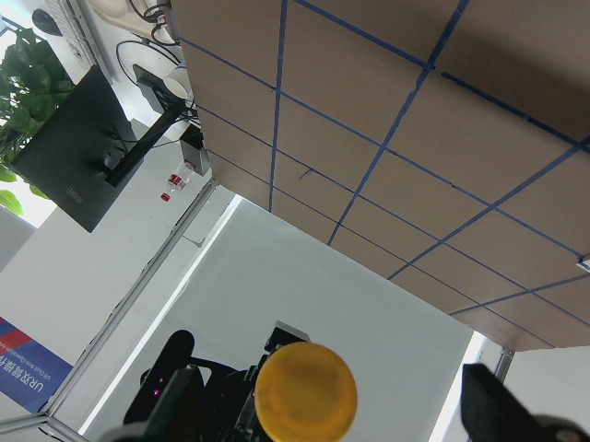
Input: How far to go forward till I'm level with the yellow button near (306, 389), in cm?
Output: ~1.3cm
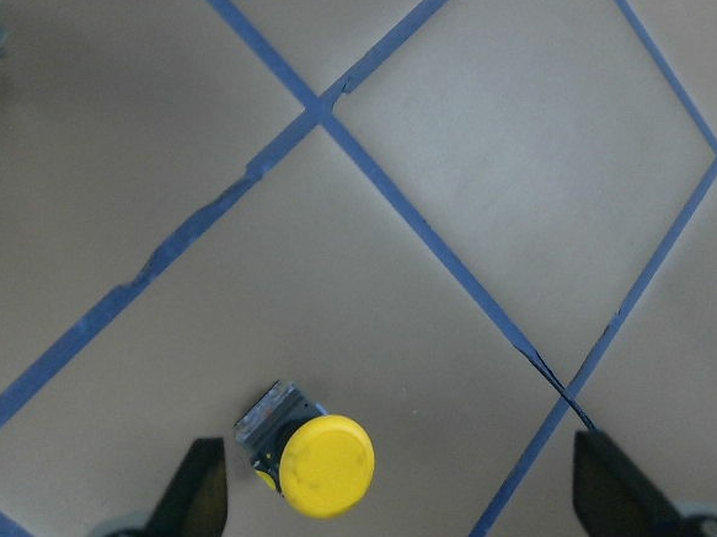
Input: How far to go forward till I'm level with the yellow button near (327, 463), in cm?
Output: ~5.6cm
